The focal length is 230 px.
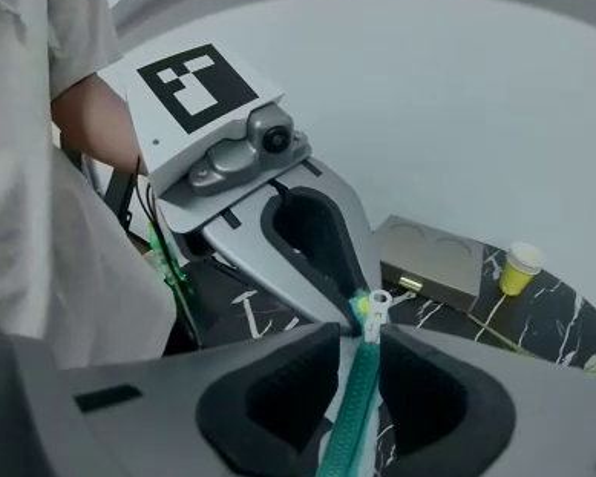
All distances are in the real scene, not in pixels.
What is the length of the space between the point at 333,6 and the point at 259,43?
9.42 inches

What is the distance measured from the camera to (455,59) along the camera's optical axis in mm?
323

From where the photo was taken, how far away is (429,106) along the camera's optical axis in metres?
0.405

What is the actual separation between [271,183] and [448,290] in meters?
0.356

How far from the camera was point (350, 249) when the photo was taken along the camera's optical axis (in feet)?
0.442

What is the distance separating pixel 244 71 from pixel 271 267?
11.9 cm

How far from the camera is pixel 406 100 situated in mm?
426

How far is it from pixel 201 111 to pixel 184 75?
0.027 meters

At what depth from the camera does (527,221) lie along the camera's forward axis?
39.1 centimetres

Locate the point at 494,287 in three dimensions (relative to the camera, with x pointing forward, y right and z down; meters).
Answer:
(0.365, 0.395, 0.114)

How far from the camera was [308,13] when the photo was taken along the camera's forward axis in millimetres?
437

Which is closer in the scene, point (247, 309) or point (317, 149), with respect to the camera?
point (247, 309)

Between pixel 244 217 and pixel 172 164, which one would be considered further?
pixel 244 217

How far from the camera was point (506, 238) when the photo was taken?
443mm

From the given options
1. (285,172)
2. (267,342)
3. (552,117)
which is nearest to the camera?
(267,342)

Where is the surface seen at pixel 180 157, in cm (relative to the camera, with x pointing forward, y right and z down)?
(11.0, -5.9, -3.8)

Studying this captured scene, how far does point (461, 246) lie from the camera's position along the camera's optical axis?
0.416 m
